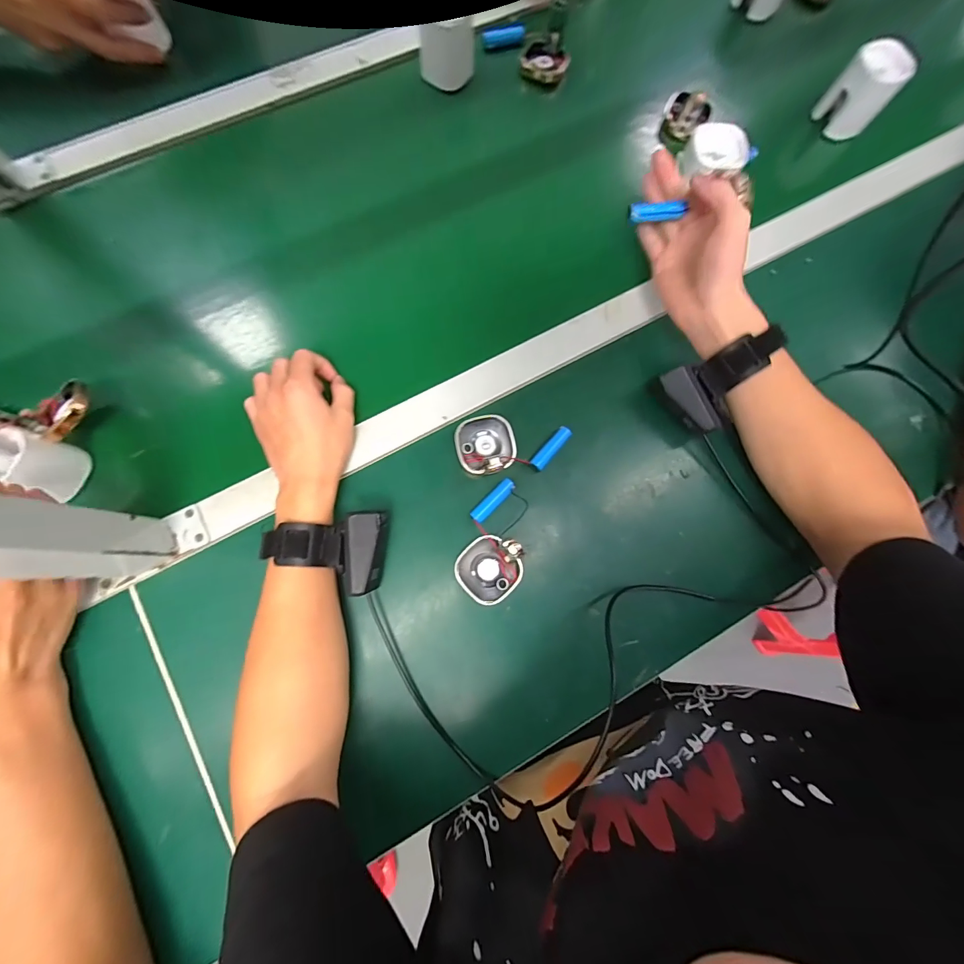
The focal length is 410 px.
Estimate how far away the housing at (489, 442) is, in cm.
39.0
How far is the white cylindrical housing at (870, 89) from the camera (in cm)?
48.0
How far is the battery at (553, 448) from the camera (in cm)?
39.2
